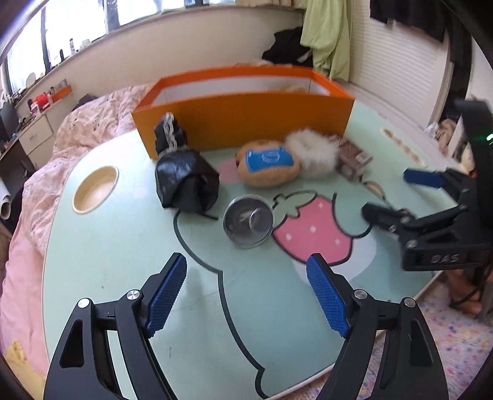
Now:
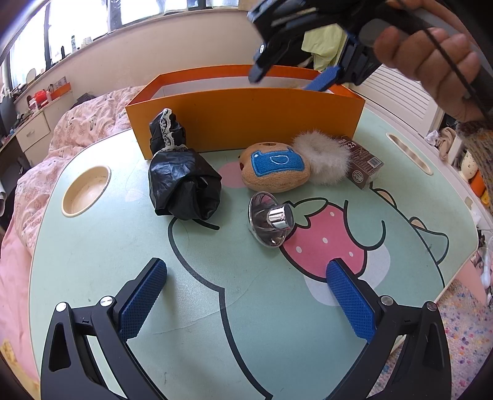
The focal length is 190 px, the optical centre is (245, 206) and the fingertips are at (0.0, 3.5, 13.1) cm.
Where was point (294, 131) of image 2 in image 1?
[287, 129]
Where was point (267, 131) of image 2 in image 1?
[262, 130]
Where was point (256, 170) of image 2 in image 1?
[249, 167]
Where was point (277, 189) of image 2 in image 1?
[269, 183]
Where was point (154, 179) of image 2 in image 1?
[160, 178]
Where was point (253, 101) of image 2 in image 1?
[248, 104]
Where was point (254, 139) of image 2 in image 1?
[250, 137]
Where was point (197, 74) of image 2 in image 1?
[196, 76]
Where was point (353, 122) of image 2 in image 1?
[344, 120]
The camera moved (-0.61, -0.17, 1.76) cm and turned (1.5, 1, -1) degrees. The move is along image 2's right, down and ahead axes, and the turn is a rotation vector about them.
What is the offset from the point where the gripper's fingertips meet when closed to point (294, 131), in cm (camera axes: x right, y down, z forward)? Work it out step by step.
Match in image 1: (287, 129)
Lens distortion: small
With the camera's turn undone = (287, 129) rotated by (-1.5, -1, 1) degrees = (284, 136)
Parallax in x = 284 - 294 = -10 px
Pixels from centre = 284 - 245 = 39 px
Depth = (focal length × move right - pixels from centre × move ahead) / parallax = (190 × (-0.61) - 39 × 1.76) / (-10) = (-115.9 - 68.64) / (-10) = -184.54 / (-10) = 18.5 cm
Right of the camera ≈ 5.2 cm
Down from the camera ≈ -8.0 cm
Offset = (right, down, depth) - fingertips = (5.2, -8.0, 18.5) - (0.0, 3.5, 13.1) = (5.2, -11.5, 5.4) cm
Between the fingers? no
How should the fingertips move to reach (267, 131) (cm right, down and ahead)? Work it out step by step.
Match in image 1: (262, 130)
Lens distortion: small
With the camera's turn undone = (262, 130) rotated by (-1.5, -1, 1) degrees = (260, 136)
Parallax in x = 260 - 267 = -7 px, too small to triangulate
Estimated depth ≈ 17.2 cm
Right of the camera ≈ 2.2 cm
Down from the camera ≈ -7.2 cm
Offset = (right, down, depth) - fingertips = (2.2, -7.2, 17.2) - (0.0, 3.5, 13.1) = (2.2, -10.7, 4.1) cm
Between the fingers? no
